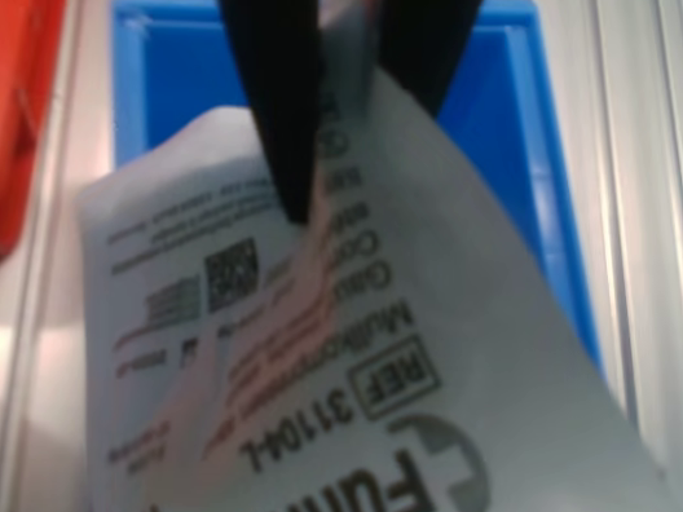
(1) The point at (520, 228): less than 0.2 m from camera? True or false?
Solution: False.
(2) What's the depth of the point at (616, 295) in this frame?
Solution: 0.409 m.
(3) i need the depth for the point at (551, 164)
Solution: 0.277 m.
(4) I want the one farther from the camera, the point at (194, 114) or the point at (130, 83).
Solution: The point at (194, 114).
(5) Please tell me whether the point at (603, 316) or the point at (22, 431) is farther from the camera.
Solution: The point at (603, 316).
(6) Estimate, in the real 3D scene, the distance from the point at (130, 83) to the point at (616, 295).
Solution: 0.271 m.
